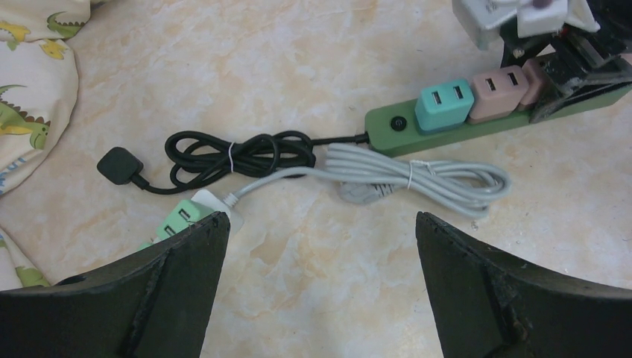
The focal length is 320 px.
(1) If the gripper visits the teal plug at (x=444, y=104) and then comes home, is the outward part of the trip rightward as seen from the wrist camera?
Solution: yes
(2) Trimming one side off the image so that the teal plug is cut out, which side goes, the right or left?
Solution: right
